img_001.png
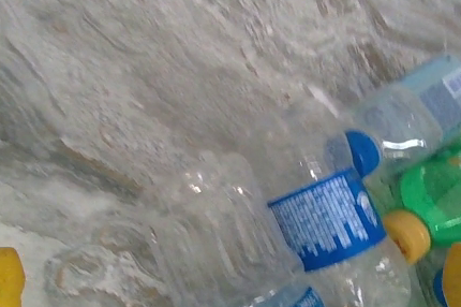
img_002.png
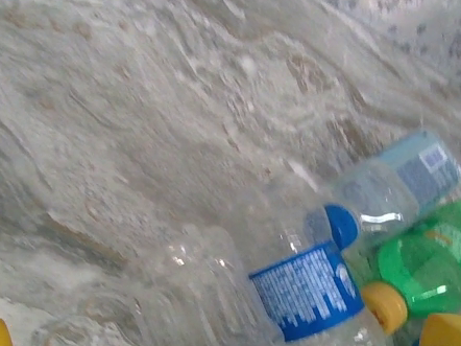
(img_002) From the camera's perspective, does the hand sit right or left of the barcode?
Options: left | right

left

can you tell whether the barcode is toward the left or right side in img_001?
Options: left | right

right

